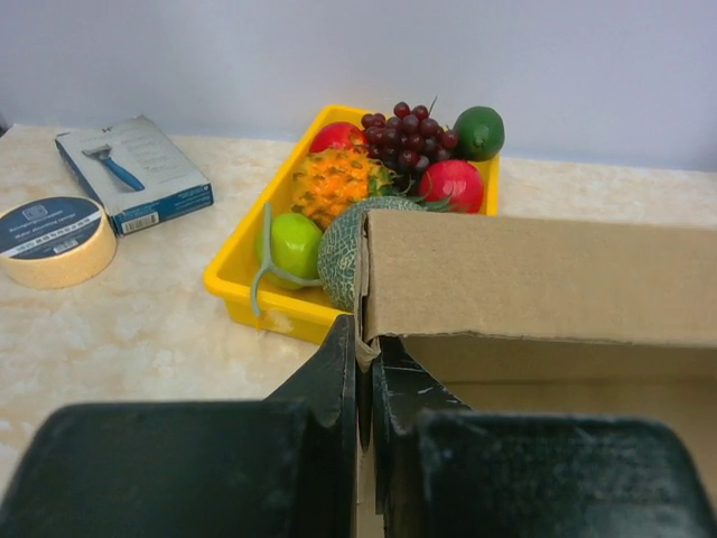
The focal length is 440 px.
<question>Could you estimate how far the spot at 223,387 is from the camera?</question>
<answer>36.7 centimeters</answer>
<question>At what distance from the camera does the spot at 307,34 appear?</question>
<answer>56.7 centimeters</answer>
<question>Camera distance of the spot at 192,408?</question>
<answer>3.5 centimeters</answer>
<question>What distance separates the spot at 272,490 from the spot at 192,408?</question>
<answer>0.9 centimeters</answer>
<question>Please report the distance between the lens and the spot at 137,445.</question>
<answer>3.3 centimeters</answer>
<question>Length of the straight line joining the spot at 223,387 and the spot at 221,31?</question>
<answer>45.4 centimeters</answer>
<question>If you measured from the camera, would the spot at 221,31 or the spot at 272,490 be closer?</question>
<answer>The spot at 272,490</answer>
